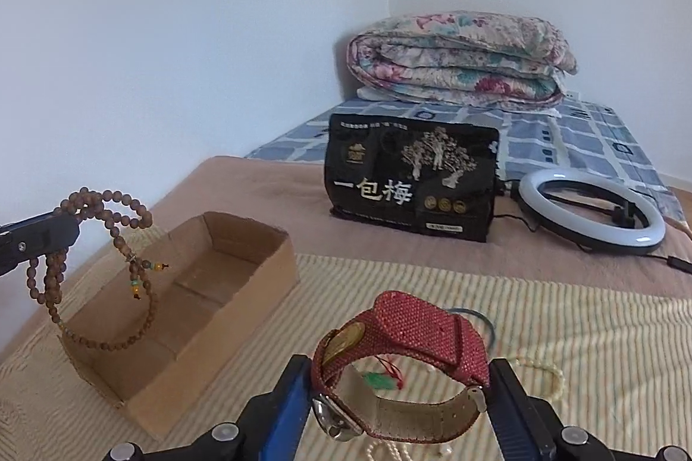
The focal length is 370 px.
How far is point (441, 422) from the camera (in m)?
0.110
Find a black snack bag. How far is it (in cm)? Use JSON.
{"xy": [416, 175], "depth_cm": 47.0}
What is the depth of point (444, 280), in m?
0.412
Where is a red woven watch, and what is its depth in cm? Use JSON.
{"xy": [400, 323], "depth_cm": 9.6}
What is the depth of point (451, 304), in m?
0.383
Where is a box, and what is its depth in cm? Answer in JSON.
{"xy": [231, 267], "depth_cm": 43.9}
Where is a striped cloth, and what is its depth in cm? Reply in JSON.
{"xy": [645, 372], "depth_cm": 29.0}
